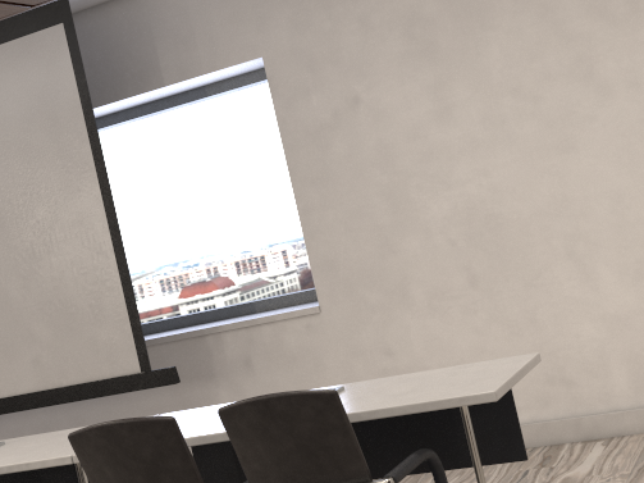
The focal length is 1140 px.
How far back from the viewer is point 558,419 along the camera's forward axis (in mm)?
5848

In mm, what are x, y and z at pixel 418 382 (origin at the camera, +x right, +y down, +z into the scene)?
(313, 459, 3742)

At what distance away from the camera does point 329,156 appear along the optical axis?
6202 mm

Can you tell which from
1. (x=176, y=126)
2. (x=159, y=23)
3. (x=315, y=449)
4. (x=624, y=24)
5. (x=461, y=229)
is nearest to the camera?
(x=315, y=449)

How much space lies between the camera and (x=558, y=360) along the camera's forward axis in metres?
5.82

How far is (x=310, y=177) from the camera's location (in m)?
6.26

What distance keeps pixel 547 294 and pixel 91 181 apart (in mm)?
2470

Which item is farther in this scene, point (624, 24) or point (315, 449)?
point (624, 24)

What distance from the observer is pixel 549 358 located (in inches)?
230

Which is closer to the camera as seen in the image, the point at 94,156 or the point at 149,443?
the point at 149,443

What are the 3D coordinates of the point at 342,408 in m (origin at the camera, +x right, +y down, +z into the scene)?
(0.05, 0.45, 3.07)

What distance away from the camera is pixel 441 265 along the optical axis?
237 inches

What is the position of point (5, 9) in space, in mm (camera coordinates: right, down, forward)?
(-1251, -916, 4436)

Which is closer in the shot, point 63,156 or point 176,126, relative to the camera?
point 63,156

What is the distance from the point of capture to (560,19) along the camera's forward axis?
5634 millimetres

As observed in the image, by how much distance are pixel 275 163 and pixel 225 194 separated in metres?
0.39

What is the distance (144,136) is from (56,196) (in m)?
1.11

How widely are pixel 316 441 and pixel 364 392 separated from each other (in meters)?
0.68

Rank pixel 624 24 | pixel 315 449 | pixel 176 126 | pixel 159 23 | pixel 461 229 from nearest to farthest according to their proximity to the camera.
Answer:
pixel 315 449, pixel 624 24, pixel 461 229, pixel 159 23, pixel 176 126

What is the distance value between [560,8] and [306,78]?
1.42 meters

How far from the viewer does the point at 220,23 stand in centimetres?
638

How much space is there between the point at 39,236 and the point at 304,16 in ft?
6.23

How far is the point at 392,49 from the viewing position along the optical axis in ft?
19.7
